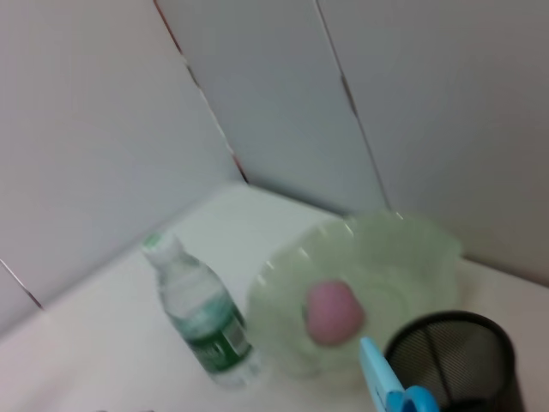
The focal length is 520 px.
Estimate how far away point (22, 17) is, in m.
0.725
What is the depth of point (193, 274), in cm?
47.0
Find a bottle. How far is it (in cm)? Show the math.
Location: (201, 309)
Edges: (173, 324), (228, 292)
Apparent size = sqrt((228 - 173)^2 + (324 - 292)^2) = 64 px
Actual size ≈ 5.8 cm
Depth = focal length * actual size / apparent size = 520 * 5.8 / 64 = 47.1 cm
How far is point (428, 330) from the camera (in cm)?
36.8
